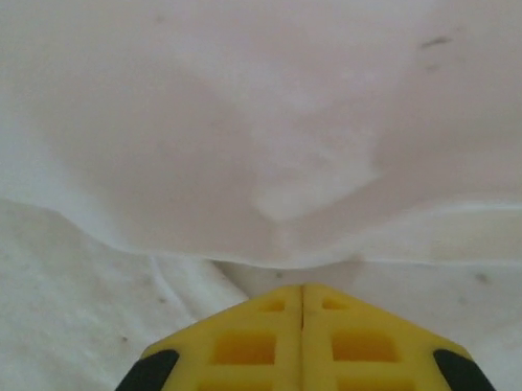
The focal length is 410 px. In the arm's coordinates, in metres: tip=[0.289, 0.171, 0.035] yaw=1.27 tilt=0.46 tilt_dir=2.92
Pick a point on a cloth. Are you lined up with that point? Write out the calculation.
Cloth: at (272, 85)
Going straight down, the gripper lands at: (307, 274)
Gap right in the picture: about -0.009 m
Gap up in the picture: about 0.053 m
Picture right, in the arm's axes = (cos(yaw), sin(yaw)) = (cos(1.27), sin(1.27)) = (0.296, 0.955)
Picture up, in the arm's axes = (-sin(yaw), cos(yaw)) = (-0.955, 0.296)
Move = gap right * picture right + gap up * picture up = -0.009 * (0.296, 0.955) + 0.053 * (-0.955, 0.296) = (-0.053, 0.007) m
Goal = tip + move = (0.289, 0.171) + (-0.053, 0.007) = (0.236, 0.178) m
Length of the move = sqrt((-0.053)^2 + 0.007^2) = 0.053 m
Lined up (within 0.02 m)? 0.053 >= 0.02, so no
